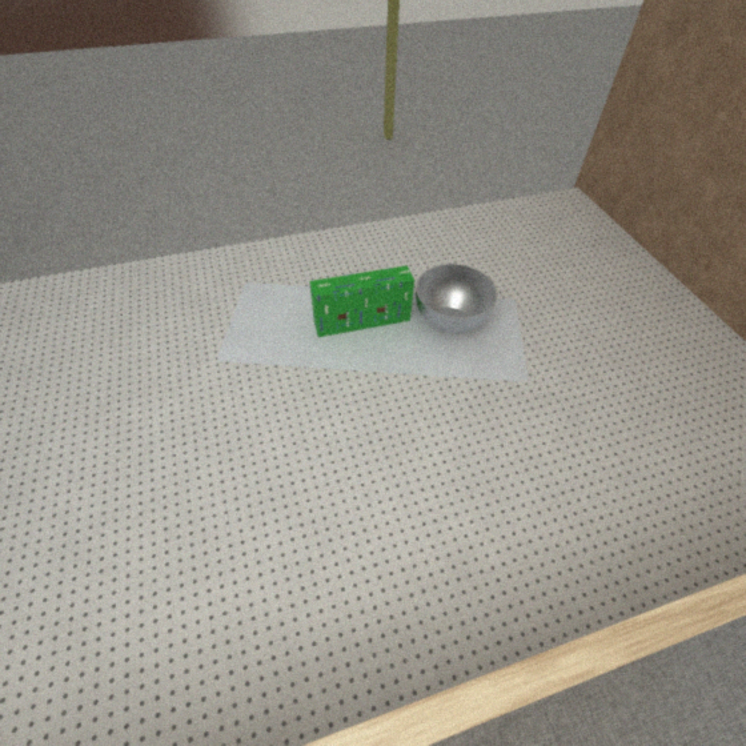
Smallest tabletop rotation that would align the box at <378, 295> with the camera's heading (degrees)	74 degrees
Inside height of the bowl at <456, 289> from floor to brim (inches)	2.8 inches
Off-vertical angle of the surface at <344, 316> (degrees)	0 degrees
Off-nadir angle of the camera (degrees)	39 degrees
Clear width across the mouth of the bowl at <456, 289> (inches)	5.3 inches
